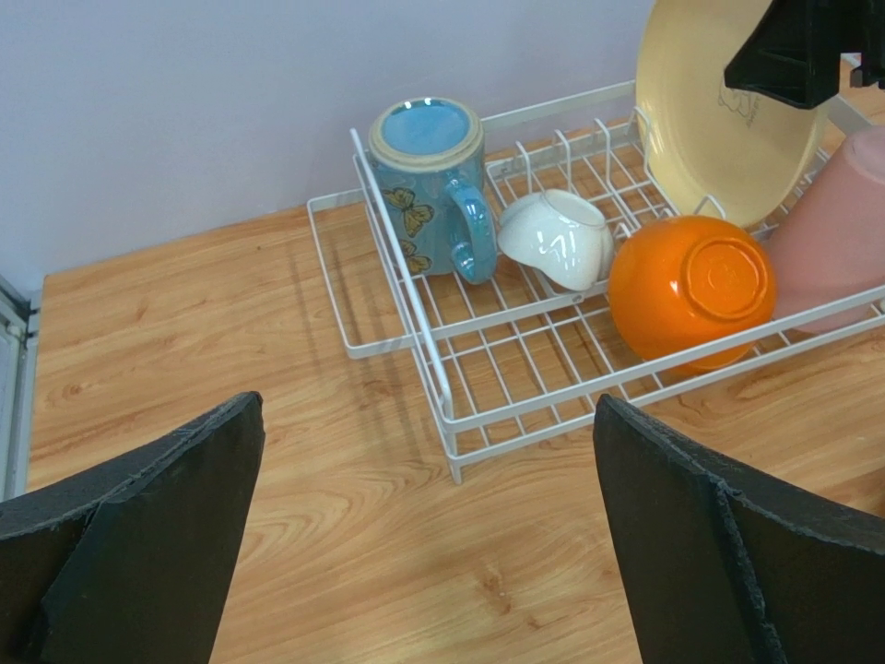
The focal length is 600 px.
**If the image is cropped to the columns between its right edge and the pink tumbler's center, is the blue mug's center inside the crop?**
No.

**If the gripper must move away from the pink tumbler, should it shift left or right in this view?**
Left.

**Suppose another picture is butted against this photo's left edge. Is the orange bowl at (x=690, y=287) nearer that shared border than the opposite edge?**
No.

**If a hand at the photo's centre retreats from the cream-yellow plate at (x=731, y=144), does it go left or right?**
Left.

